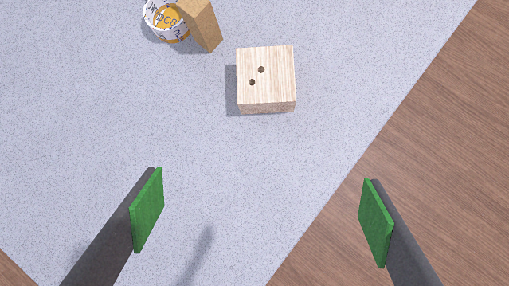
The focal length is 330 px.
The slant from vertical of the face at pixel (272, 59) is 90 deg.
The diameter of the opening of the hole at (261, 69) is 1 centimetre.
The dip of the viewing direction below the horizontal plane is 81 deg.
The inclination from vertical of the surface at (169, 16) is 90 deg.
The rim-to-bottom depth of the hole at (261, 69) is 2 centimetres.
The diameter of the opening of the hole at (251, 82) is 1 centimetre.
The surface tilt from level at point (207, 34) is 90 deg.
